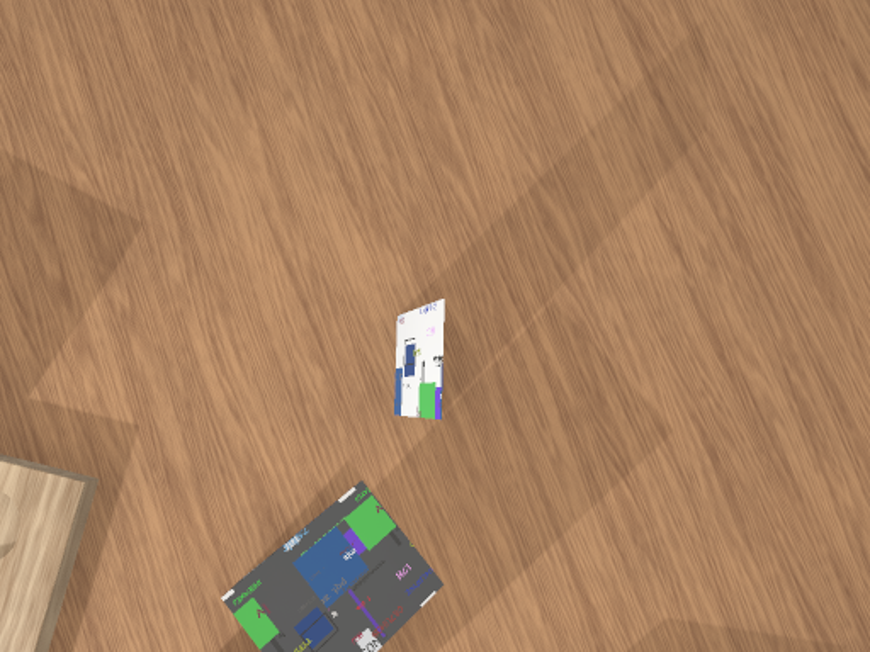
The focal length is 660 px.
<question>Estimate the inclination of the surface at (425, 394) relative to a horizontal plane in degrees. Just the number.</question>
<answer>70</answer>
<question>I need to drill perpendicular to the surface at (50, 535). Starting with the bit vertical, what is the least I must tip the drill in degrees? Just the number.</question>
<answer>0</answer>
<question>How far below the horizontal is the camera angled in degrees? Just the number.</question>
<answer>84</answer>
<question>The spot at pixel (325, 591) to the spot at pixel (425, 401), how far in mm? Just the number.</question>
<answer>142</answer>
